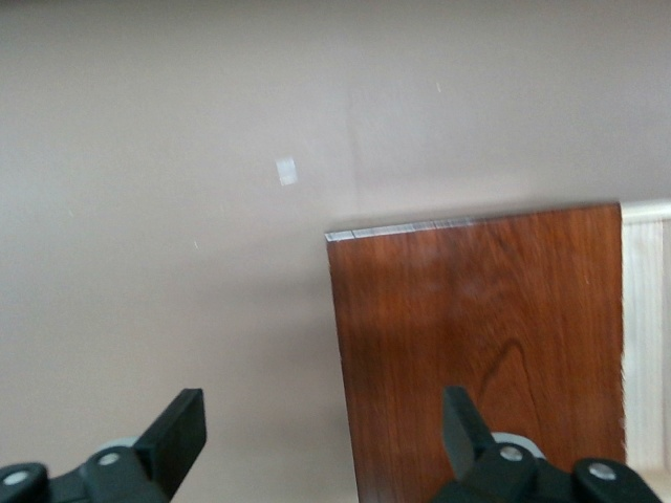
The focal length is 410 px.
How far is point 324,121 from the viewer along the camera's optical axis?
1.801 ft

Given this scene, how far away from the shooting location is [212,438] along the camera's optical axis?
62.1 cm

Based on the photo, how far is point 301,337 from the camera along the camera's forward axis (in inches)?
23.37

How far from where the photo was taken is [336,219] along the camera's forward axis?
568mm

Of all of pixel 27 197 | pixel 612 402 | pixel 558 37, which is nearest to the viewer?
pixel 612 402

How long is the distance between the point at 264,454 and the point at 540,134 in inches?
24.04

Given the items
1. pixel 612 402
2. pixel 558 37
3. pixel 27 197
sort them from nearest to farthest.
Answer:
pixel 612 402 → pixel 558 37 → pixel 27 197

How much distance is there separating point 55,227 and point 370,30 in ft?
1.717

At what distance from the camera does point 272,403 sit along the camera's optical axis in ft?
2.000

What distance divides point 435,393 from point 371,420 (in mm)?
65

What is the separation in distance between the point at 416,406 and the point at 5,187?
633 millimetres

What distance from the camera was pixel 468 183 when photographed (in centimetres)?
55.3

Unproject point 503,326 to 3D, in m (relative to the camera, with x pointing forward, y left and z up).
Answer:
(0.365, -0.149, -0.063)

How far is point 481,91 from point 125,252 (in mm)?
545

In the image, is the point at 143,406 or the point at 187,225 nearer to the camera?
the point at 187,225

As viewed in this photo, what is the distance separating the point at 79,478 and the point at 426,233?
0.982ft

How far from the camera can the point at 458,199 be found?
55.7cm

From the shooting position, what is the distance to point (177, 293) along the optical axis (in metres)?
0.591

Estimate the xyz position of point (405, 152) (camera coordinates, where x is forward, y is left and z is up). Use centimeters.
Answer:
(55.1, -9.0, 14.1)

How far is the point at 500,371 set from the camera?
0.371m

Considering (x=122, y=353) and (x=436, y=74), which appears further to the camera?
(x=122, y=353)

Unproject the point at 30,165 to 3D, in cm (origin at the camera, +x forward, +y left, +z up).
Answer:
(57.3, 43.8, 13.0)

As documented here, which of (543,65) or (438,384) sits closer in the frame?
(438,384)
